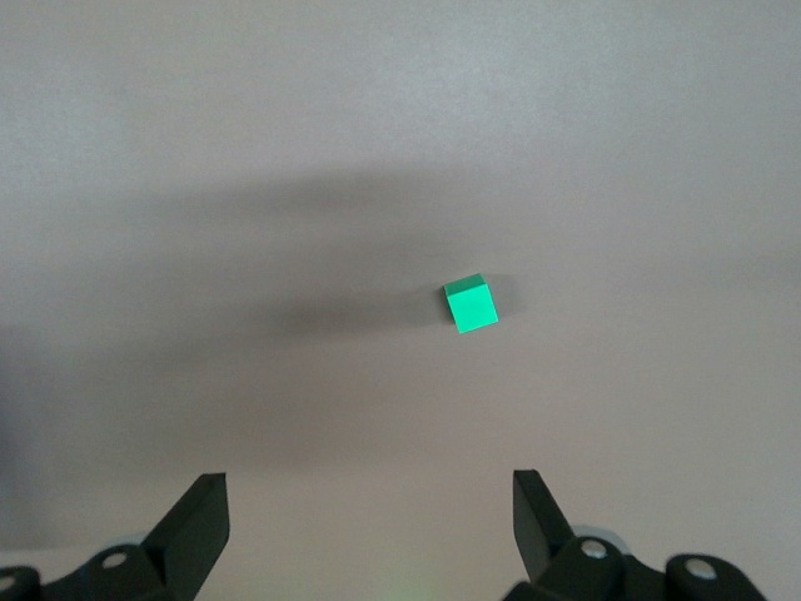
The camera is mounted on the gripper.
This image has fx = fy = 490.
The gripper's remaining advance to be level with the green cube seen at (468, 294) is 250 millimeters.
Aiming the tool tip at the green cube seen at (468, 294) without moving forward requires 68 millimeters to the right and 37 millimeters up.
